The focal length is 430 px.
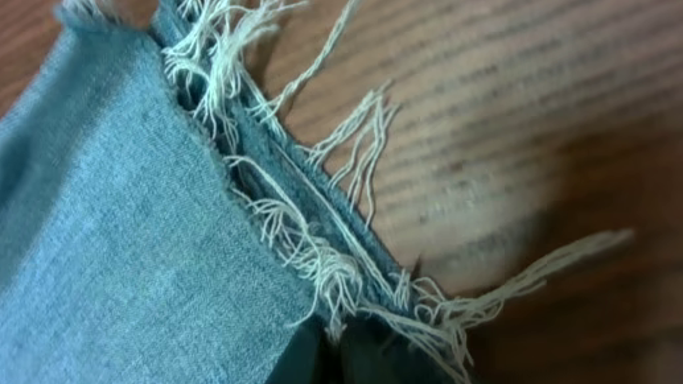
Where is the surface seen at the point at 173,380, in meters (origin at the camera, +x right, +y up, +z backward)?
(-0.046, -0.051, -0.116)

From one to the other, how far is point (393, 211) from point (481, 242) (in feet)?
0.065

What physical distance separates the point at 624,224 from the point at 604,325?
0.064 feet

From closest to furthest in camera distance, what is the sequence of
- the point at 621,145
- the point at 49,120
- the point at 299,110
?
the point at 621,145 → the point at 299,110 → the point at 49,120

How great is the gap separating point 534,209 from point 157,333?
0.330ft

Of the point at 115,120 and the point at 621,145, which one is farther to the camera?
the point at 115,120

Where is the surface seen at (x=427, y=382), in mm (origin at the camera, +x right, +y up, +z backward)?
(18, -40, -91)

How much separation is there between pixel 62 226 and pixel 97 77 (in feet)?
0.154

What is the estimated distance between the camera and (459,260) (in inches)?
3.62

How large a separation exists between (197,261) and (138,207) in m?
0.025

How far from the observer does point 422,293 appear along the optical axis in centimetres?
9.3

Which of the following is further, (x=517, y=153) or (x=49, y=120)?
(x=49, y=120)

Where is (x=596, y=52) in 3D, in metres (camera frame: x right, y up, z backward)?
(0.047, 0.026, -0.080)

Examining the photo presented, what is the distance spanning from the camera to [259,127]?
0.105 metres

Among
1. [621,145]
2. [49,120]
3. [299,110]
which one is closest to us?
[621,145]

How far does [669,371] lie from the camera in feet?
0.260

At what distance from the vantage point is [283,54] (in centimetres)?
10.4

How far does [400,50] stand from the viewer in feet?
0.306

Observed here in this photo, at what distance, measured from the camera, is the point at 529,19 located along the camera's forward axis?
8.3 cm

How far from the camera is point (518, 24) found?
8.4cm

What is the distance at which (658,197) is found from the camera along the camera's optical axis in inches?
3.06

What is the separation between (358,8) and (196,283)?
80mm
